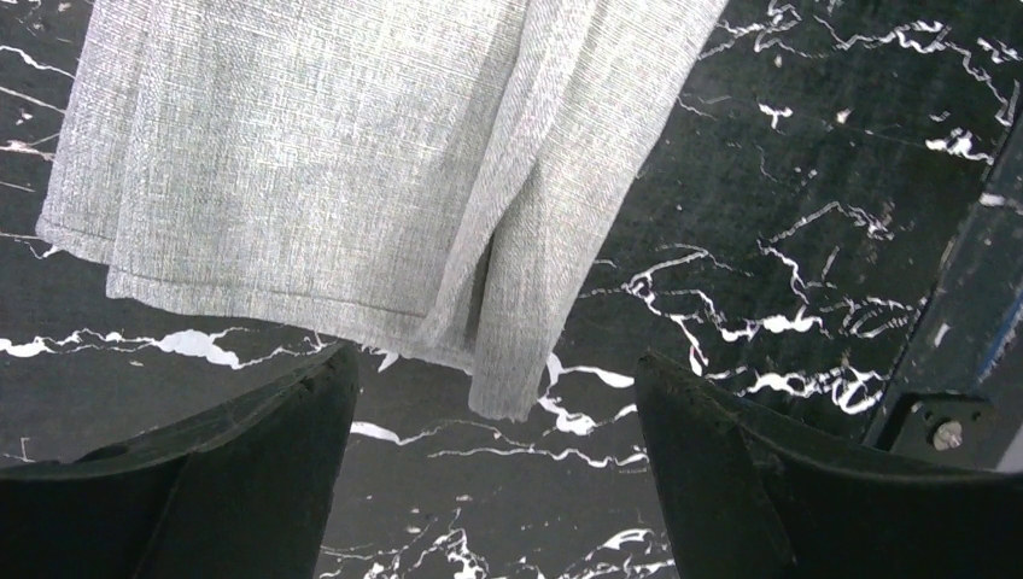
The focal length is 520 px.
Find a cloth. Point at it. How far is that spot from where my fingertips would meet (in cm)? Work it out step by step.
Where the fingertips would meet: at (493, 356), depth ~ 14.9 cm
Cloth: at (346, 165), depth ~ 17.5 cm
Forward = object depth - fingertip depth = 17.5 - 14.9 = 2.6 cm
Right of the fingertips ~ -5.0 cm
Down from the fingertips ~ -6.1 cm
Distance = sqrt(forward**2 + right**2 + down**2) = sqrt(2.6**2 + (-5.0)**2 + (-6.1)**2) = 8.3 cm
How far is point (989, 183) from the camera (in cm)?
25.6
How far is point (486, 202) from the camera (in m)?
0.180
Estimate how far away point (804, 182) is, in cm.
23.0
